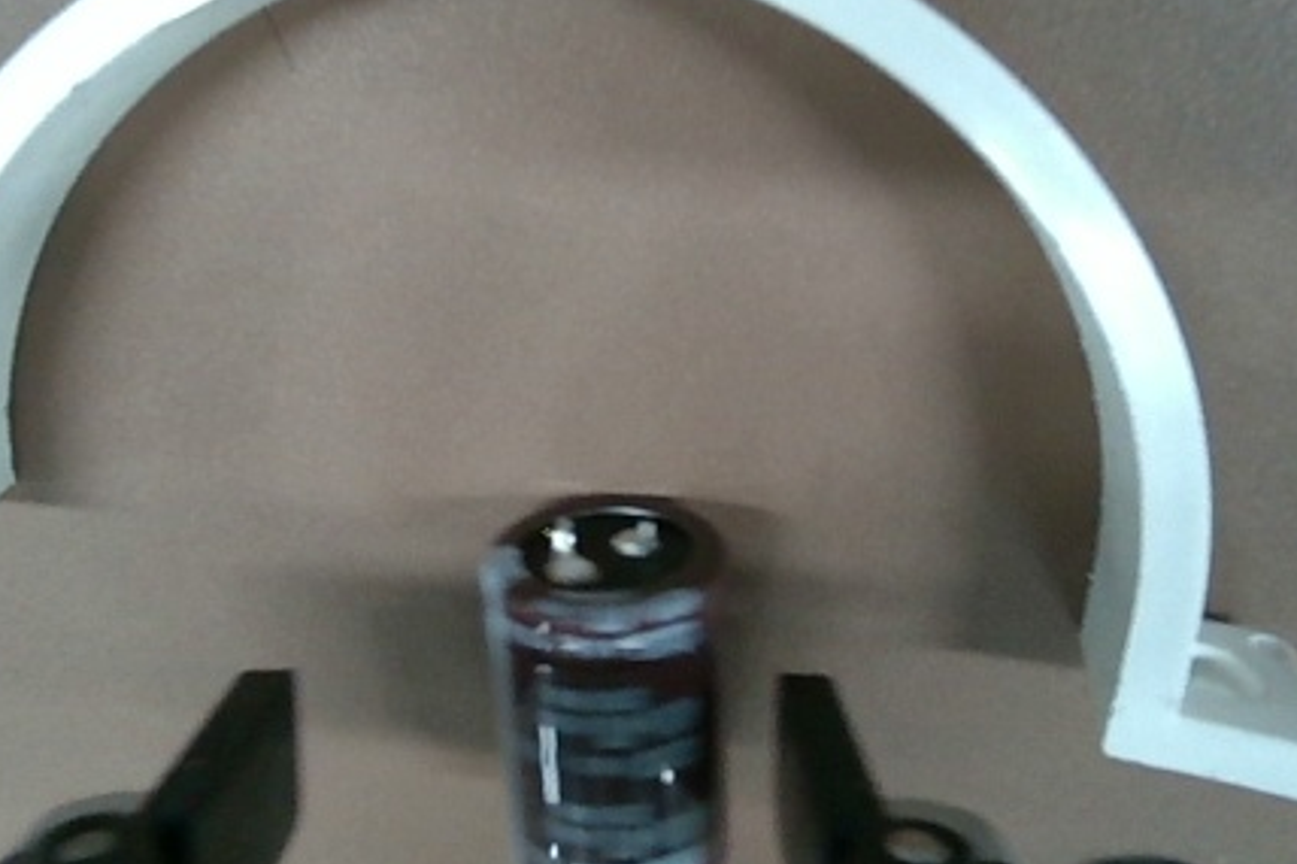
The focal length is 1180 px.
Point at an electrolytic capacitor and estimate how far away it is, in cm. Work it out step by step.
Location: (601, 583)
Edge pixels: (501, 710), (716, 710)
Span in pixels = 716 − 501 = 215 px
Physical span ≈ 2.6 cm
Distance = focal length × physical span ÷ span in pixels = 1180 × 2.6 ÷ 215 = 14.3 cm
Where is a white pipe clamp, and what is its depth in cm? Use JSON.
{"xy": [1213, 701], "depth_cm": 13.9}
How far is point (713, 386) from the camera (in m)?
0.154
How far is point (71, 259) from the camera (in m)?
0.158
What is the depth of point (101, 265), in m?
0.158
